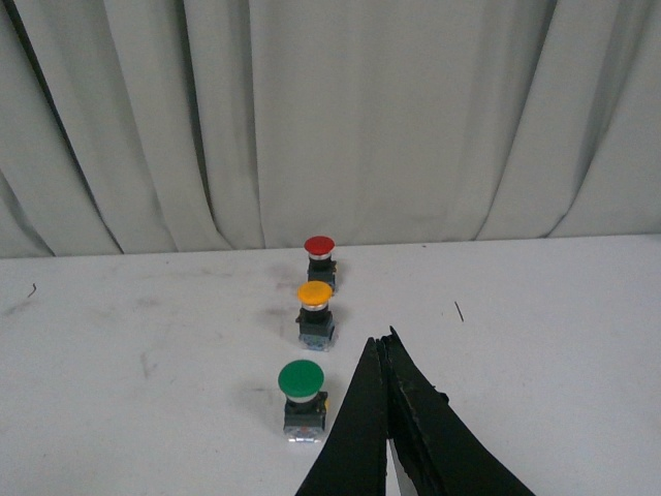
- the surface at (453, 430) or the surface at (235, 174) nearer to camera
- The surface at (453, 430).
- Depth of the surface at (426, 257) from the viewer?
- 60.9 cm.
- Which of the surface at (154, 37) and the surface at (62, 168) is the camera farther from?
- The surface at (62, 168).
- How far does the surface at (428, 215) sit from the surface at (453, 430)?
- 55.6 cm.
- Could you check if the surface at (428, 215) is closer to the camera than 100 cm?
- Yes.
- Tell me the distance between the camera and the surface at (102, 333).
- 49.4 cm.
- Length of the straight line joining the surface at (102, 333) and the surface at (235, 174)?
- 25.8 cm.
